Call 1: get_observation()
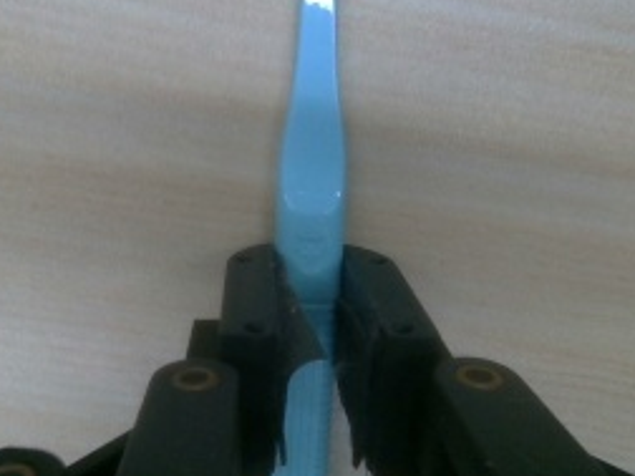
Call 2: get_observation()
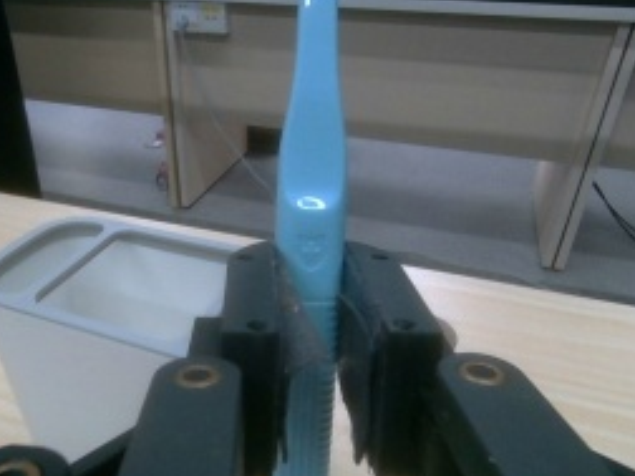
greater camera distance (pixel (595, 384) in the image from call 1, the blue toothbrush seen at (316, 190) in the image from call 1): Pixel (595, 384) in the image from call 1.
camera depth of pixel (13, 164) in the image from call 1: 11cm.
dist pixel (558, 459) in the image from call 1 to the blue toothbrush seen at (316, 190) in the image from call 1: 5cm.
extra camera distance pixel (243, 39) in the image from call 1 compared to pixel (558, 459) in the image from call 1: 4cm.
